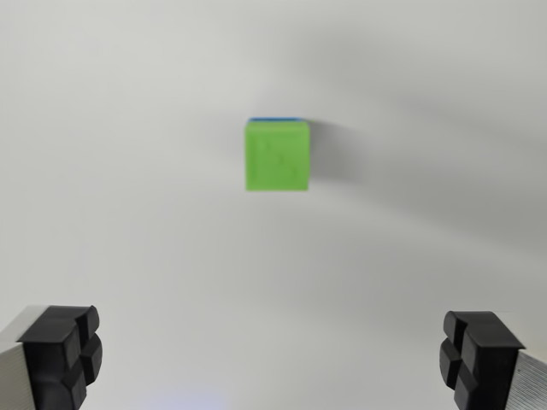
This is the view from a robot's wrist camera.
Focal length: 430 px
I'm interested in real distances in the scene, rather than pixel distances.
As the crow flies, the spot at pixel (506, 255) to the spot at pixel (255, 106) is 330 mm.
In this image, the depth of the spot at pixel (227, 243) is roughly 492 mm.
The range from the camera to the spot at pixel (292, 65) is 439 mm.
A string stretched from the spot at pixel (184, 184) to the spot at pixel (330, 29) would measure 220 mm.
The segment joining the spot at pixel (207, 70) and the spot at pixel (292, 65) has a length of 87 mm.
The depth of the spot at pixel (184, 184) is 473 mm.
The range from the camera to the spot at pixel (255, 106) is 451 mm.
